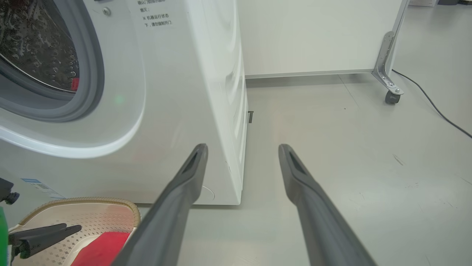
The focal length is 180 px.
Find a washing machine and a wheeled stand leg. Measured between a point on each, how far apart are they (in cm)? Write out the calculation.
Washing machine: pixel (123, 85), depth ≈ 25.4 cm
Wheeled stand leg: pixel (392, 98), depth ≈ 66.7 cm
Offset across the image ≈ 77.1 cm
Depth offset = 66.7 - 25.4 = 41.3 cm
Total distance = √(offset across the image² + depth offset²) = √(77.1² + 41.3²) = 87.5 cm
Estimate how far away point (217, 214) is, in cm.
46.4
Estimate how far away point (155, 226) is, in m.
0.060
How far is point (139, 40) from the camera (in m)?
0.197
